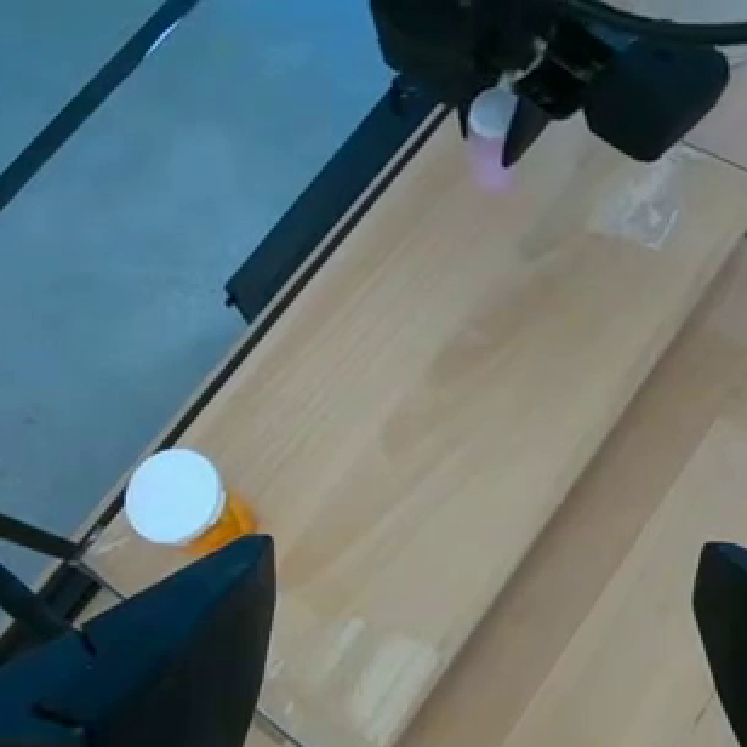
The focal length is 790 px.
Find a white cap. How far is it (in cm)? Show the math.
Pixel: (175, 498)
Opposite edges: (139, 531), (210, 461)
Apparent span = sqrt((210 - 139)^2 + (531 - 461)^2) = 100 px
Physical span ≈ 4.5 cm
Depth = focal length * physical span / apparent span = 790 * 4.5 / 100 = 35.5 cm
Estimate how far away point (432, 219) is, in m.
0.48
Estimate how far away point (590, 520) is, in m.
0.45
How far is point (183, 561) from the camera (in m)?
0.43
